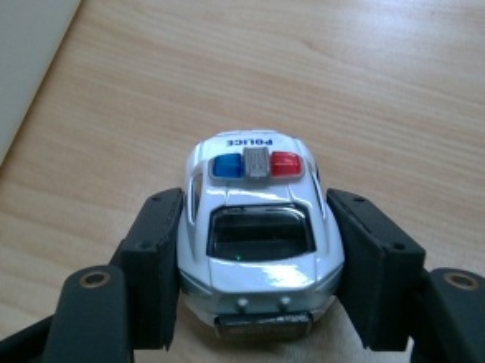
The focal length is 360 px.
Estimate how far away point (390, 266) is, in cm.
6.6
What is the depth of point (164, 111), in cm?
14.3
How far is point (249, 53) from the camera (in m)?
0.155
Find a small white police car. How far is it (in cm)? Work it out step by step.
Pixel: (258, 236)
Edges: (178, 234), (340, 234)
Size in pixels = 340 - 178 = 162 px
Physical size: about 3.6 cm
Distance from the camera = focal length * physical size / size in pixels = 360 * 3.6 / 162 = 8.0 cm
